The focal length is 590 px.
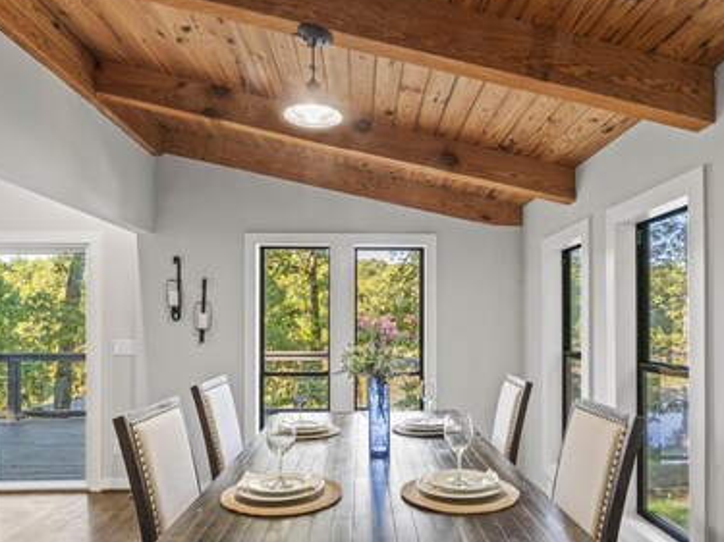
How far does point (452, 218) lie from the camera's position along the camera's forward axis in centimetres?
467

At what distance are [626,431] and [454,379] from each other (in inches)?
115

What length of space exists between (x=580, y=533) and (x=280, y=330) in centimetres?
342

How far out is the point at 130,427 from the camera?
178 cm

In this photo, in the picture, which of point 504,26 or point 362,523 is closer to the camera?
point 362,523

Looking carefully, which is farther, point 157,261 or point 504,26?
point 157,261

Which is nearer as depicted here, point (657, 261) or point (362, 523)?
point (362, 523)

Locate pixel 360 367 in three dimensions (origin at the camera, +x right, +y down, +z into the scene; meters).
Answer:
(0.00, 0.39, 2.33)

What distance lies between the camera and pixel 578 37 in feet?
7.04

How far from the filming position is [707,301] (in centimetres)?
214

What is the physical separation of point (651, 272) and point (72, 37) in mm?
3116

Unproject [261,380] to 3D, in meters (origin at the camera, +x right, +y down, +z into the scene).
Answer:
(-0.79, 0.88, 4.63)

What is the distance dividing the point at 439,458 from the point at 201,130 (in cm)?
309

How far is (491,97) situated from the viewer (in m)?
2.82

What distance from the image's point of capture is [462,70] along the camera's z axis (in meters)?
2.14

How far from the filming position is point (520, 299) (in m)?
4.65

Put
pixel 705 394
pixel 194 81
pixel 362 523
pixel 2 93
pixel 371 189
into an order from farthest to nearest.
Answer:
pixel 371 189 → pixel 194 81 → pixel 2 93 → pixel 705 394 → pixel 362 523

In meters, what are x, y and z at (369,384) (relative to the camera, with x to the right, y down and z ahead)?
(0.03, 0.46, 2.35)

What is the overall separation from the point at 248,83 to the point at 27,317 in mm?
2751

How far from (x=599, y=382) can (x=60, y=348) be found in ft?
13.1

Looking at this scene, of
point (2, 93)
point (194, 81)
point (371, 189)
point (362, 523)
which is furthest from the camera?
point (371, 189)

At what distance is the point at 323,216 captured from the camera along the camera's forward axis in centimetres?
465

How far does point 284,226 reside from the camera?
15.2 feet
